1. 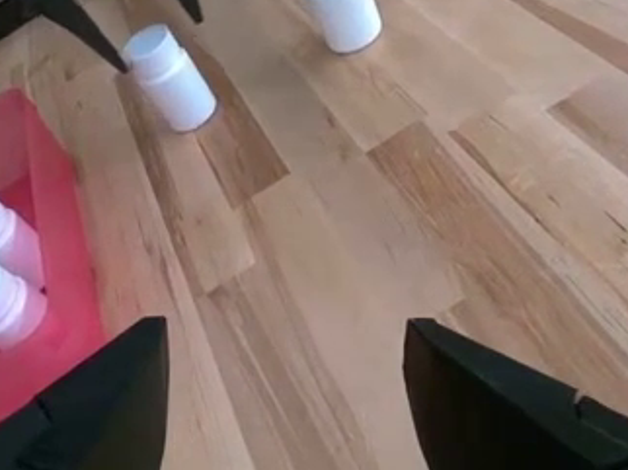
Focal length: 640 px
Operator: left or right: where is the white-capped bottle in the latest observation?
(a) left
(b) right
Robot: a
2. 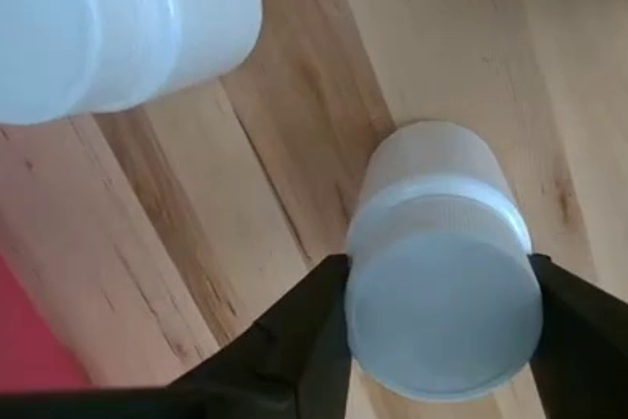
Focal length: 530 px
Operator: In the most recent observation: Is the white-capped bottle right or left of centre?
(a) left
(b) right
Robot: b
